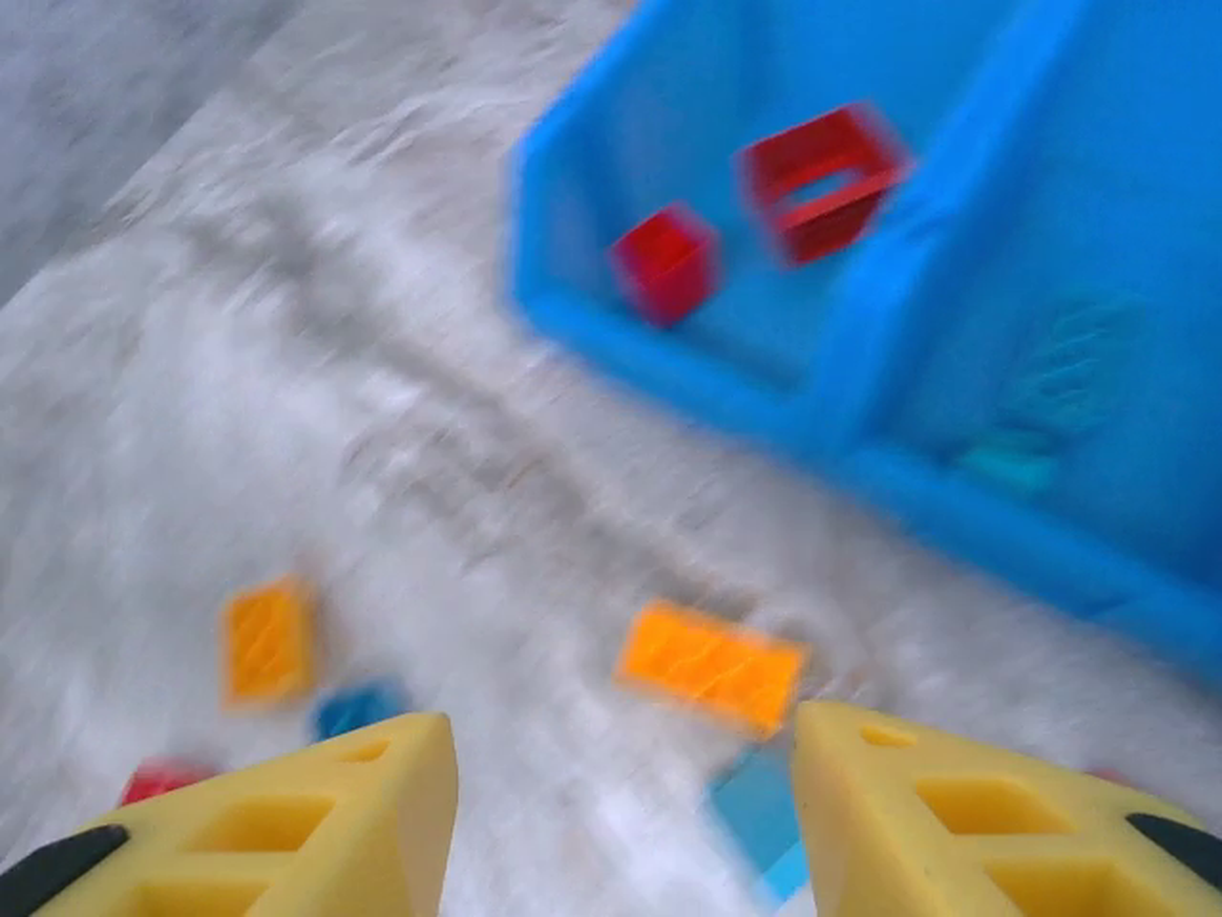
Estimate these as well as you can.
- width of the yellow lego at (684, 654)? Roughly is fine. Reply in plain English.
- From the image, the width of the yellow lego at (684, 654) is estimated at 0.03 m.
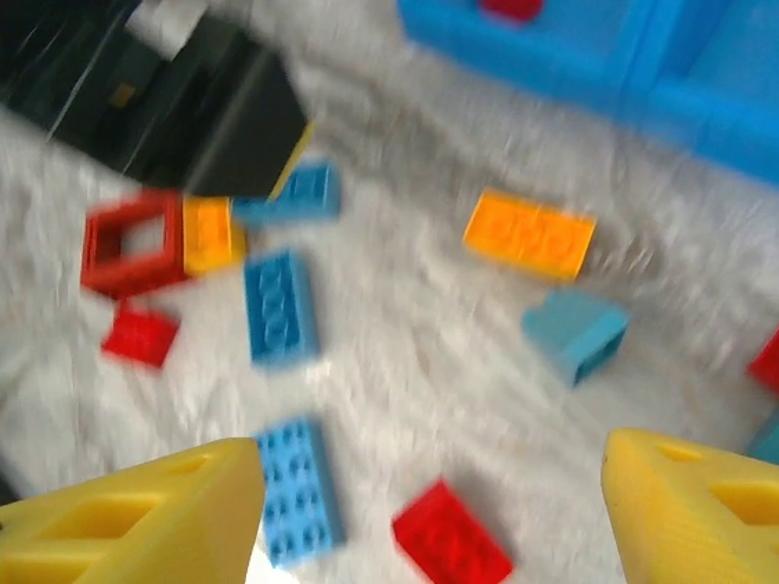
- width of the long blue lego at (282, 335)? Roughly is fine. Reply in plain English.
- From the image, the width of the long blue lego at (282, 335) is estimated at 0.04 m.
